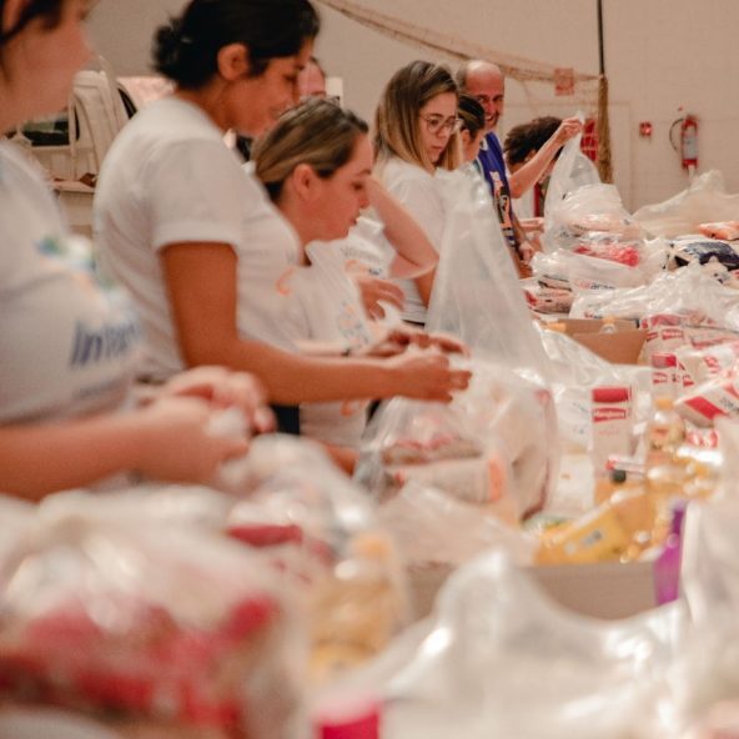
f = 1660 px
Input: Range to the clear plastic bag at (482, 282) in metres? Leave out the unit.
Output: 3.24
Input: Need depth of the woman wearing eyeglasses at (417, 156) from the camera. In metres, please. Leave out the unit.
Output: 4.06
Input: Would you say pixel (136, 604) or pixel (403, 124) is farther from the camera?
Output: pixel (403, 124)
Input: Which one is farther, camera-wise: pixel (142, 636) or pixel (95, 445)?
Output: pixel (95, 445)
